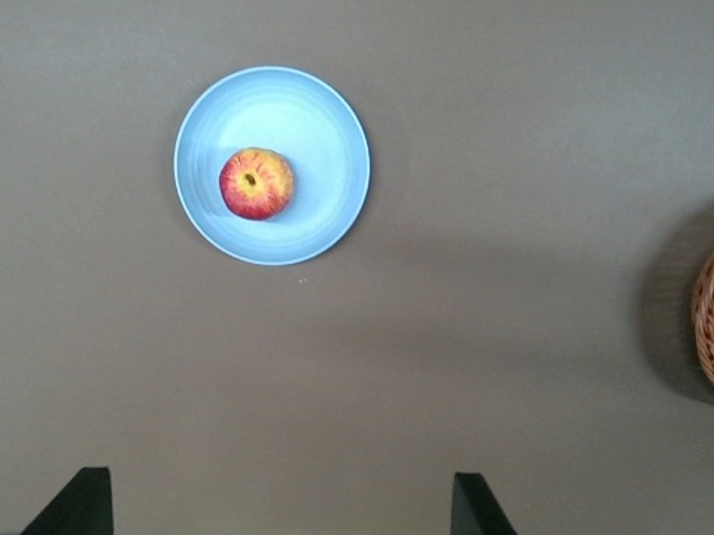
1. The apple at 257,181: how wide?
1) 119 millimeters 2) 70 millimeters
2
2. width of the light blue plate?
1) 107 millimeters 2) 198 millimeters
2
